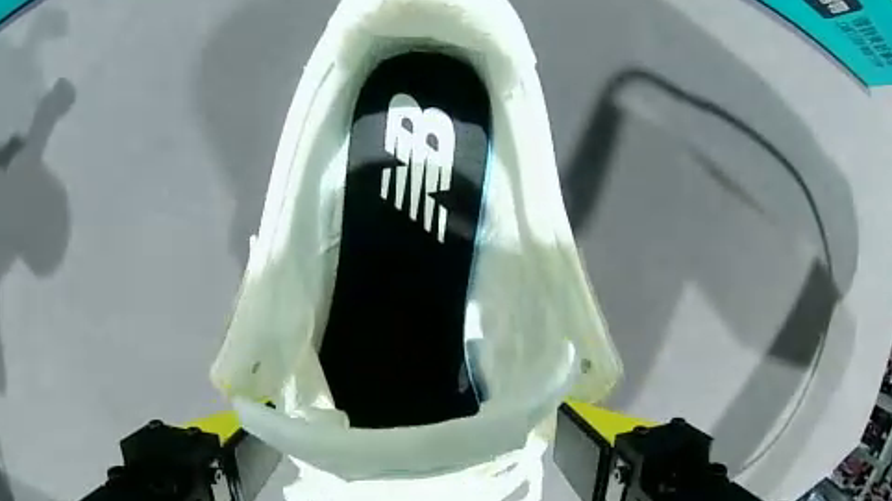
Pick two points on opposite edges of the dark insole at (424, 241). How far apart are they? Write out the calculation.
Actual size ≈ 5.4 cm
Endpoints: (341, 238), (474, 243)
Size in pixels = √((474 − 341)² + (243 − 238)²) = 133 px
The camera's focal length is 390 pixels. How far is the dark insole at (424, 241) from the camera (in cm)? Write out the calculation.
Depth = focal length × actual size ÷ size in pixels = 390 × 5.4 ÷ 133 = 15.8 cm
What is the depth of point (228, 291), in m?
0.200
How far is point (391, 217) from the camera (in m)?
0.158
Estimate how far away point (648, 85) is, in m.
0.195
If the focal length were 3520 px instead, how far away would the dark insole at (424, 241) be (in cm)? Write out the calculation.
Depth = focal length × actual size ÷ size in pixels = 3520 × 5.4 ÷ 133 = 142.9 cm
